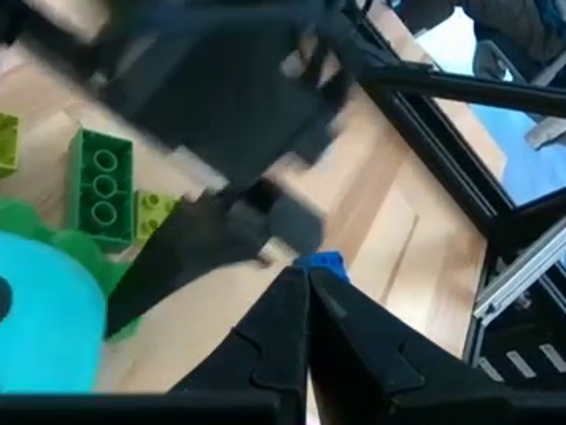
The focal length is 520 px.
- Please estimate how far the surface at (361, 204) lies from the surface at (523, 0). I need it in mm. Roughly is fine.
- 1777 mm
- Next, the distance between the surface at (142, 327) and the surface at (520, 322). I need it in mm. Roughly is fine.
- 493 mm
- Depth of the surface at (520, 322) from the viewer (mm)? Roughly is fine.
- 617 mm
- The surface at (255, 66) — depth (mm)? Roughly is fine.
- 144 mm
